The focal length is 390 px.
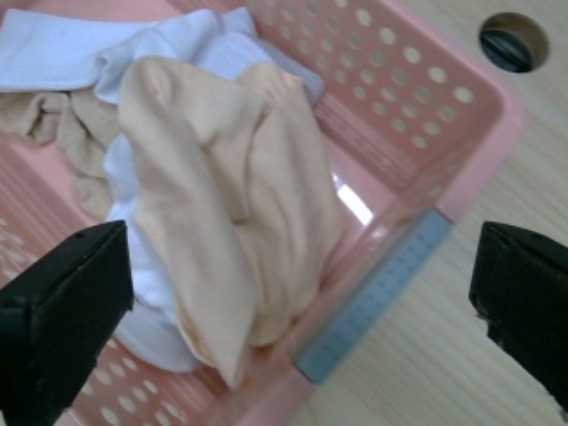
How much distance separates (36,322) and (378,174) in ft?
0.688

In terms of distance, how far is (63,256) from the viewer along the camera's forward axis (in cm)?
7.2

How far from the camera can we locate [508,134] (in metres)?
0.160

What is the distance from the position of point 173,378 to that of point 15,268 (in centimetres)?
9.4

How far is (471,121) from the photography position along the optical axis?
18.5cm

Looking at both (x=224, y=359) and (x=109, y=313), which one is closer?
(x=109, y=313)

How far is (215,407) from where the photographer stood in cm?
18.5

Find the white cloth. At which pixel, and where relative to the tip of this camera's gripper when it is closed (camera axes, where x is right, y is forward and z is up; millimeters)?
(43, 48), offset (-155, 121, 110)

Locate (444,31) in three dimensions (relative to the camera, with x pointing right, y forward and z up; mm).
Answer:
(112, 272, 127)

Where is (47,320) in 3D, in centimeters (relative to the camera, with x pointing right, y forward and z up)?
(-3.8, 6.0, -1.7)

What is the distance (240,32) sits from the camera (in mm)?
237

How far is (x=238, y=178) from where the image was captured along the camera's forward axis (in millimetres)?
195

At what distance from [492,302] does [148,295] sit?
0.167 meters

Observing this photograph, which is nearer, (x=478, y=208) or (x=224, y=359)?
(x=224, y=359)

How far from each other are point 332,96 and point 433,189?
0.104 meters

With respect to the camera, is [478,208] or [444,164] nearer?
[444,164]

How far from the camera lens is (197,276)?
0.167 m

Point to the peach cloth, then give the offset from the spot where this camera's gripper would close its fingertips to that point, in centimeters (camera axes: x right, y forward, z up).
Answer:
(247,205), offset (-2.3, 8.5, 1.1)

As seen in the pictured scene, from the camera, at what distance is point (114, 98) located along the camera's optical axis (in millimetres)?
206
